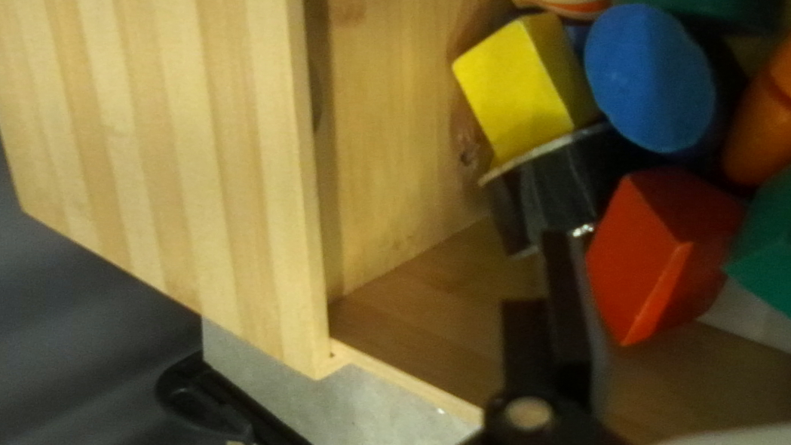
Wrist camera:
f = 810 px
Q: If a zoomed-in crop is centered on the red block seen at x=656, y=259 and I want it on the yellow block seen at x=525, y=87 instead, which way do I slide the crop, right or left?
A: left
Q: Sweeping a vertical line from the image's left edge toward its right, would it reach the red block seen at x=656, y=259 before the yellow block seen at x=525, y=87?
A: no
